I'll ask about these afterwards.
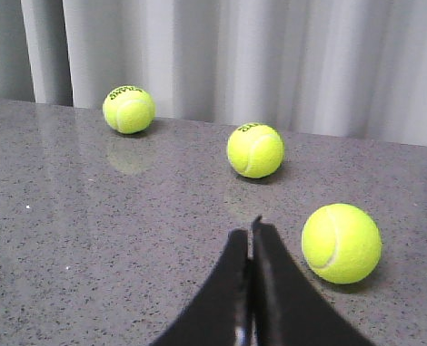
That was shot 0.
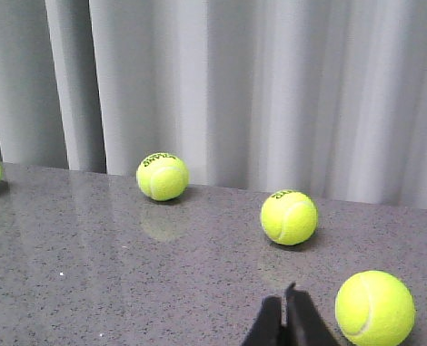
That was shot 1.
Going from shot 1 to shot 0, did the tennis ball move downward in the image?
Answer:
no
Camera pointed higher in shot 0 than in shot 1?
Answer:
no
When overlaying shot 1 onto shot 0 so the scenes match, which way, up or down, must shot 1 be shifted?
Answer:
up
